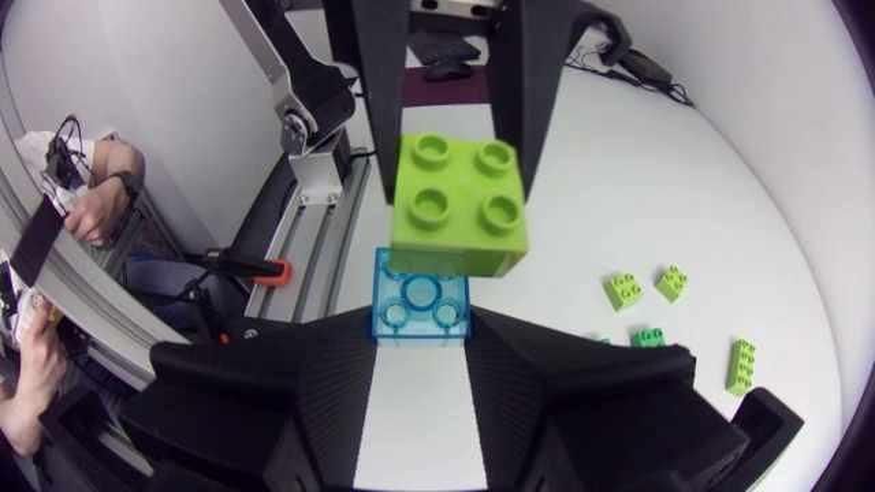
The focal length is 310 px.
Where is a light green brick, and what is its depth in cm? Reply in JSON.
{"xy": [460, 237], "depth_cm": 6.8}
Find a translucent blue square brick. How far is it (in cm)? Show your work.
Location: (420, 313)
Endpoints: (374, 296), (468, 302)
Apparent size = sqrt((468 - 374)^2 + (302 - 296)^2) = 94 px
Real size ≈ 3.2 cm
Distance = focal length * real size / apparent size = 310 * 3.2 / 94 = 10.6 cm
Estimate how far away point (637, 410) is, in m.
0.031
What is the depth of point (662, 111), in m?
0.577
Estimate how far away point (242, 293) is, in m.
0.325
